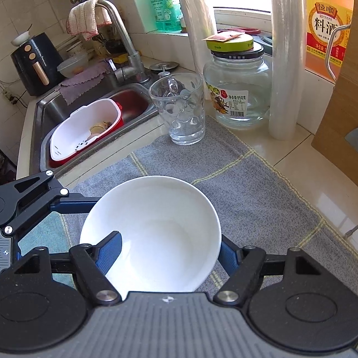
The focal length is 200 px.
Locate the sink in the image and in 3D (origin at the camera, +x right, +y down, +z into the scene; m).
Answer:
[45,110], at (-0.568, -0.306, 0.714)

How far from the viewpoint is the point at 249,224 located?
0.233 m

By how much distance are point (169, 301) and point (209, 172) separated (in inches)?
10.00

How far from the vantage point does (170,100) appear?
0.261 m

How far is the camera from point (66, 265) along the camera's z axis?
7.8cm

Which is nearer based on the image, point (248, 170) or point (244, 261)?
point (244, 261)

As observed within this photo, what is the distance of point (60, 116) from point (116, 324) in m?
0.958

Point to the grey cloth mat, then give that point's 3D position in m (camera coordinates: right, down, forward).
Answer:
(257, 192), at (0.105, 0.018, 0.259)

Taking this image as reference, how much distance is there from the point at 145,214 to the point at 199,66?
318 mm

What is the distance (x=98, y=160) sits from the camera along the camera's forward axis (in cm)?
36.7

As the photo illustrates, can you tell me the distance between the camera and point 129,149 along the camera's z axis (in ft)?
1.200

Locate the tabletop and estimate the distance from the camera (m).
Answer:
[271,146], 0.305 m

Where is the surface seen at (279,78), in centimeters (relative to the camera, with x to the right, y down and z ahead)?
(14.2, -14.2, 23.8)

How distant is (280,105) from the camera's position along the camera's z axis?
26.7 cm

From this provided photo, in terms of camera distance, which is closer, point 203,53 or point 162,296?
point 162,296

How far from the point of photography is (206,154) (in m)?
0.316

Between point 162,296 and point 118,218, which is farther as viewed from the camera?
point 118,218

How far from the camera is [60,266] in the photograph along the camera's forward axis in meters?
0.077

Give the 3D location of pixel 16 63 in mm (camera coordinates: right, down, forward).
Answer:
(-808, -608, 669)

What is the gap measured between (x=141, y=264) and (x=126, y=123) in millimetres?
326
